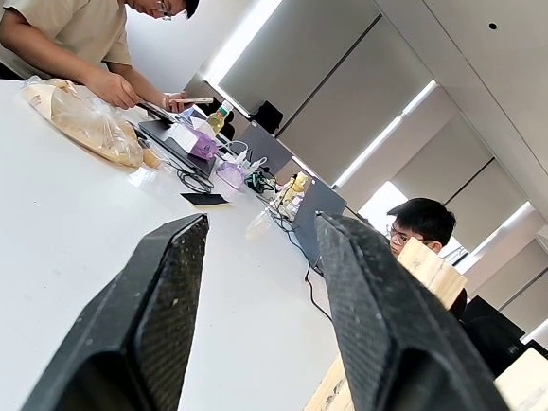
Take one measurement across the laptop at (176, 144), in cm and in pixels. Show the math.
Actual size ≈ 23.9 cm
Edges: (145, 121), (211, 170)
Apparent size = √((211 - 145)² + (170 - 121)²) = 82 px
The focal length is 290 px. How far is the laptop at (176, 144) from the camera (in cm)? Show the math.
Distance = focal length · actual size / apparent size = 290 · 23.9 / 82 = 84.5 cm
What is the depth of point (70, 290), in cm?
25.5
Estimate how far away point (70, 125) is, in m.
0.46
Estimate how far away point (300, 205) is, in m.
1.13
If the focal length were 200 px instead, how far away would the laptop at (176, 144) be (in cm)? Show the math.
Distance = focal length · actual size / apparent size = 200 · 23.9 / 82 = 58.3 cm
